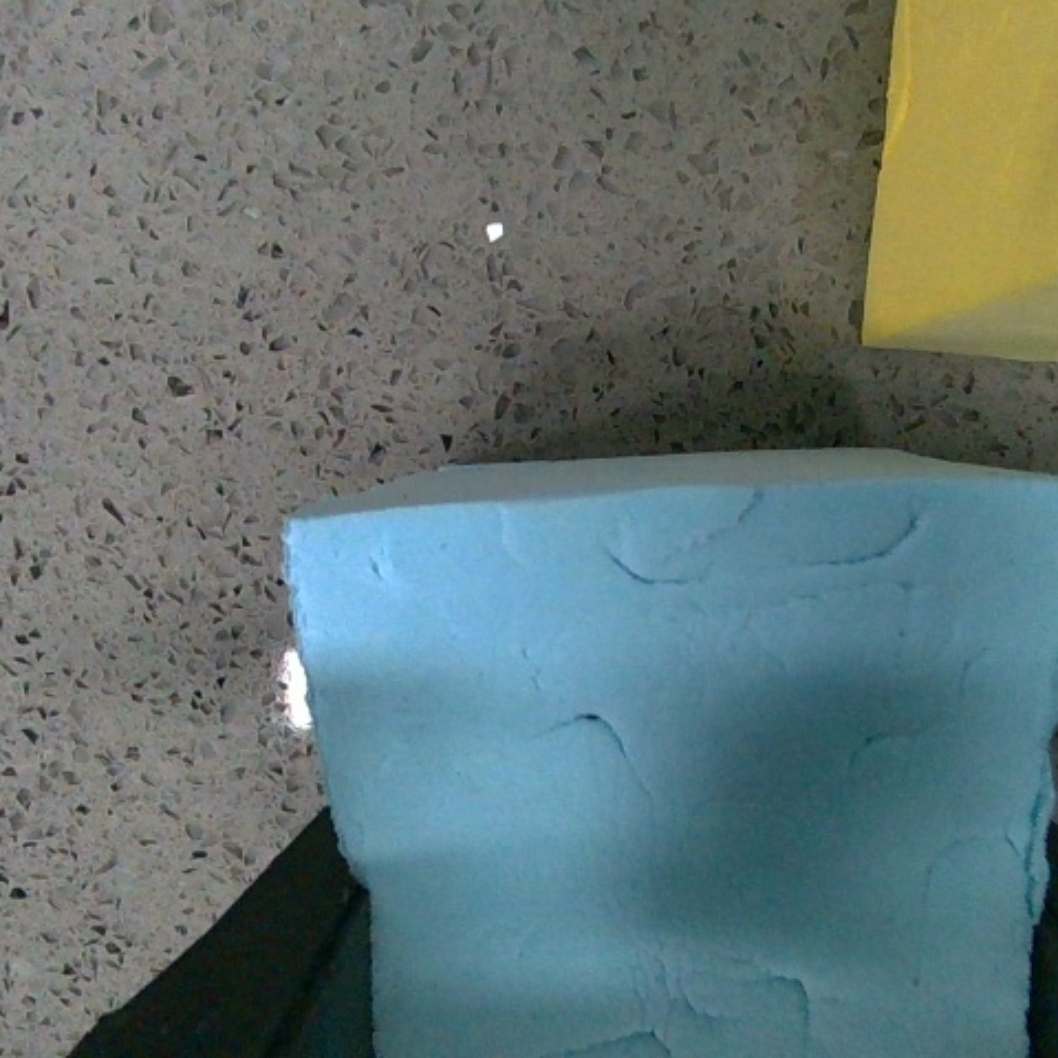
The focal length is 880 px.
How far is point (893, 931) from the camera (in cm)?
7.0
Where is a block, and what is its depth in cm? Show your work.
Pixel: (682, 728)
Edges: (322, 753), (1045, 753)
Size in pixels = 1045 - 322 = 723 px
Physical size ≈ 5.7 cm
Distance = focal length * physical size / size in pixels = 880 * 5.7 / 723 = 6.9 cm
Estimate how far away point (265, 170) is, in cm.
11.8
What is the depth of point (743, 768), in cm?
6.8
